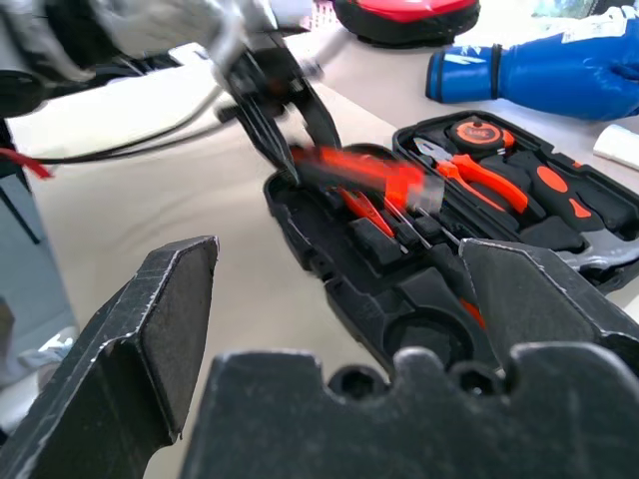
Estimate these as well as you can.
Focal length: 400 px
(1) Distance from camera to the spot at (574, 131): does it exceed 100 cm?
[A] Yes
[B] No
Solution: [B]
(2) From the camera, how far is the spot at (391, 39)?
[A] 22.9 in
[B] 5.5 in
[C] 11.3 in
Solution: [A]
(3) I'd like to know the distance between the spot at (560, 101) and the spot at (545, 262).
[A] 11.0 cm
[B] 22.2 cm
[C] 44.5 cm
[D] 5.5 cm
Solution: [C]
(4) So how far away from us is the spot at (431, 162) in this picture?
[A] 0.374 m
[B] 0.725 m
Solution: [A]
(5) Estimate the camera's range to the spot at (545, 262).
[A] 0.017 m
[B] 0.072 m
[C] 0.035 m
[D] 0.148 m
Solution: [B]
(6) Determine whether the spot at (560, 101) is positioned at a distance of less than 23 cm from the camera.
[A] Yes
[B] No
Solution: [B]
